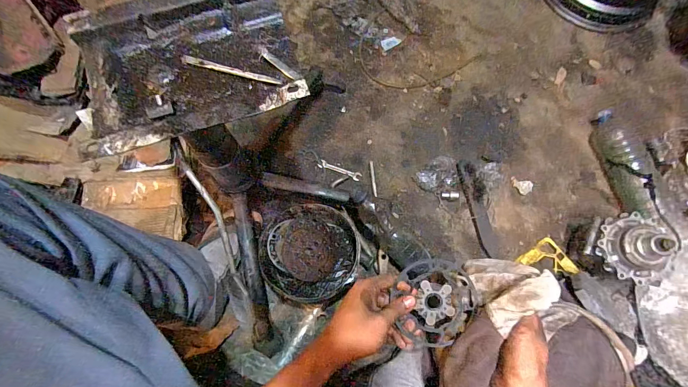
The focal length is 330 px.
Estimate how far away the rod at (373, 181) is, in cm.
77.8
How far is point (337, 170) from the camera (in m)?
0.787
